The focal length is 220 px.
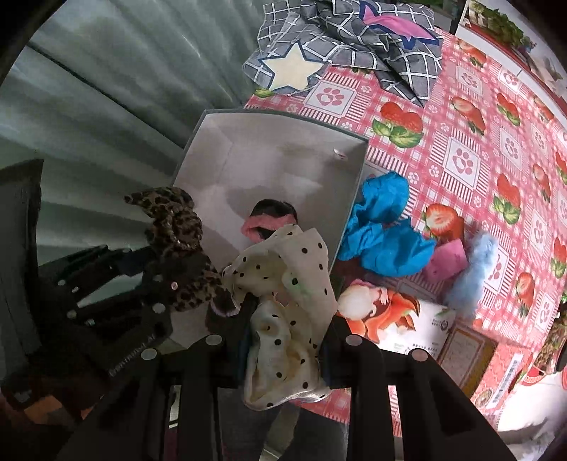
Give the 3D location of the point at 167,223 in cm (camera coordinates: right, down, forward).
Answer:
(-8.4, -1.3, 13.9)

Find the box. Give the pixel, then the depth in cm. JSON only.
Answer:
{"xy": [276, 156], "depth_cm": 30.3}

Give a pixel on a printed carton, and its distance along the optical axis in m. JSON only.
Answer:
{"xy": [397, 319], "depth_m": 0.201}

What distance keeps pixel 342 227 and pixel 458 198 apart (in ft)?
0.737

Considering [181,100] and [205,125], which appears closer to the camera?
[205,125]

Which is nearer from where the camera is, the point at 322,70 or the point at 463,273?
the point at 463,273

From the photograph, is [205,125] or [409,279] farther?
[409,279]

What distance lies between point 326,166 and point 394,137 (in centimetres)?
12.2

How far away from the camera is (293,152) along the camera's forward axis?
0.287 meters

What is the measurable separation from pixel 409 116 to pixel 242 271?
35.1cm

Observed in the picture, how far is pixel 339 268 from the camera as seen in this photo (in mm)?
278

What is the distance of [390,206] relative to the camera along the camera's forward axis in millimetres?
238

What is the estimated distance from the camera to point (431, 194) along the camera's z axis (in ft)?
0.854

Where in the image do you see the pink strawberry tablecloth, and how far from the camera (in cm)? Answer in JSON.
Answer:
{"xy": [461, 160], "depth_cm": 24.9}

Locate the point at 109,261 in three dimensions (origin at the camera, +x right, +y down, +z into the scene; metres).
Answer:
(-0.130, 0.014, 0.122)

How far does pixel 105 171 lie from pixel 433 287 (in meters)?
0.793

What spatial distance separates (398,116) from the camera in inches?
10.78

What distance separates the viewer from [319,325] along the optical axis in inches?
3.60

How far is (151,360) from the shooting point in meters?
0.061

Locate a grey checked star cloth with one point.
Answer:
(337,50)

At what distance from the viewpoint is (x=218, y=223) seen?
31.5cm

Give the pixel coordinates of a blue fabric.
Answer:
(381,220)
